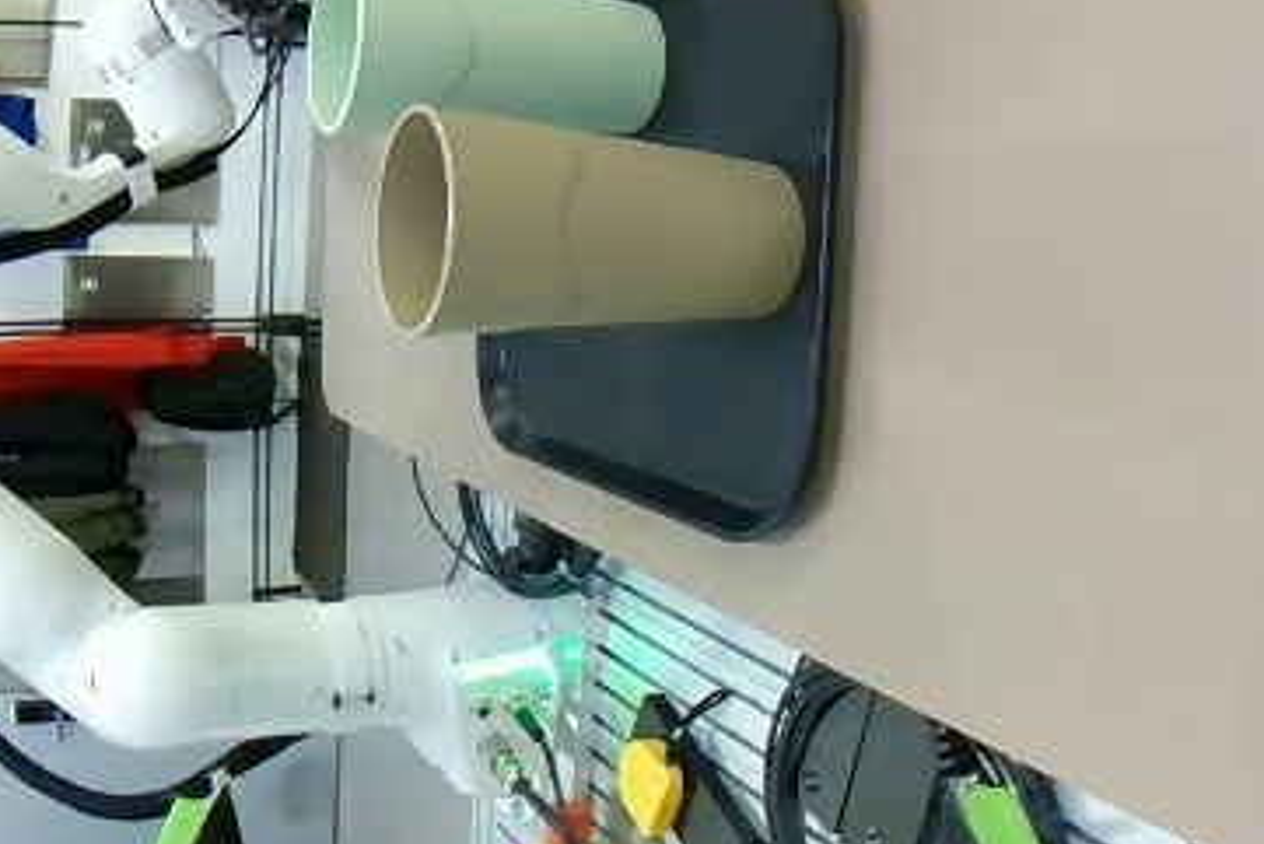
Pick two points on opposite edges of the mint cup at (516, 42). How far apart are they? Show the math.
True size ≈ 17.1 cm
Opposite edges: (309, 42), (663, 42)
Size in the image = 663 − 309 = 354 px
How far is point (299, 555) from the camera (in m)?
4.60
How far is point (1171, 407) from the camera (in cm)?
34.8
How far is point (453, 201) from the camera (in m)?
0.42
